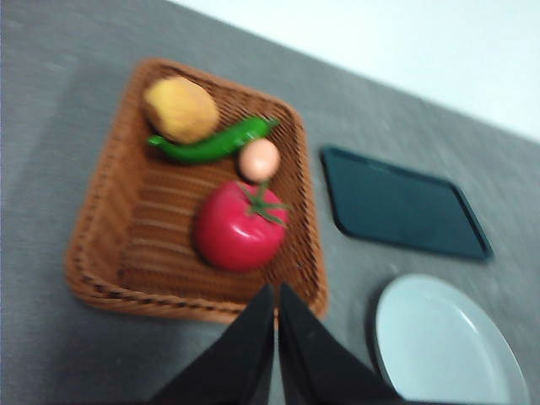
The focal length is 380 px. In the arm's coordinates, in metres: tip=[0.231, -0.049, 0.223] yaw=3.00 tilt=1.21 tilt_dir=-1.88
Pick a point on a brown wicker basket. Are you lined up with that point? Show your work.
Brown wicker basket: pixel (109, 245)
Spot straight below the gripper: below the picture
Error right in the picture ~ -0.073 m
Error up in the picture ~ 0.126 m
Picture right, in the arm's axes = (cos(yaw), sin(yaw)) = (cos(3.00), sin(3.00)) = (-0.990, 0.141)
Picture up, in the arm's axes = (-sin(yaw), cos(yaw)) = (-0.141, -0.990)
Move = error right * picture right + error up * picture up = -0.073 * (-0.990, 0.141) + 0.126 * (-0.141, -0.990) = (0.055, -0.135) m
Target = tip + move = (0.231, -0.049) + (0.055, -0.135) = (0.286, -0.184) m
Length of the move = sqrt(0.055**2 + (-0.135)**2) = 0.146 m
Lined up (within 0.02 m)? 0.146 >= 0.02, so no
